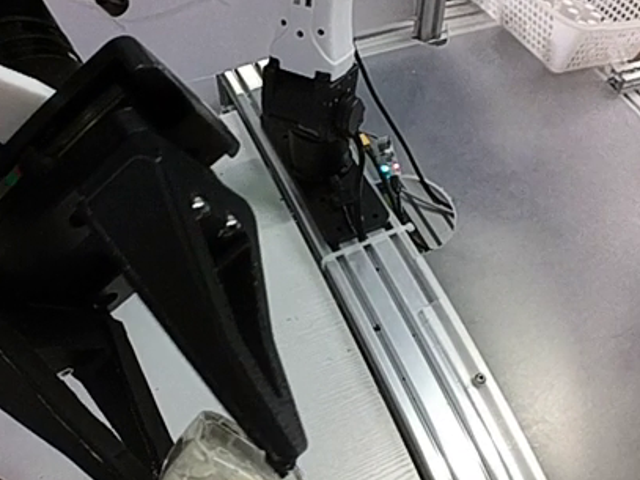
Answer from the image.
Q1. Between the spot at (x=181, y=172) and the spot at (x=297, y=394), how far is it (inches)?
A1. 14 inches

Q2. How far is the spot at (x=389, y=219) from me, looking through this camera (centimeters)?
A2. 54 centimeters

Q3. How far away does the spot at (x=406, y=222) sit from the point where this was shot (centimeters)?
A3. 55 centimeters

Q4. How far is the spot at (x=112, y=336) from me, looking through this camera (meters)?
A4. 0.16 meters

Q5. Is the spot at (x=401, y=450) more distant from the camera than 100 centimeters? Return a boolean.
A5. false

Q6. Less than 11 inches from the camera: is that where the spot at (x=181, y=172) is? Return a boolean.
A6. true

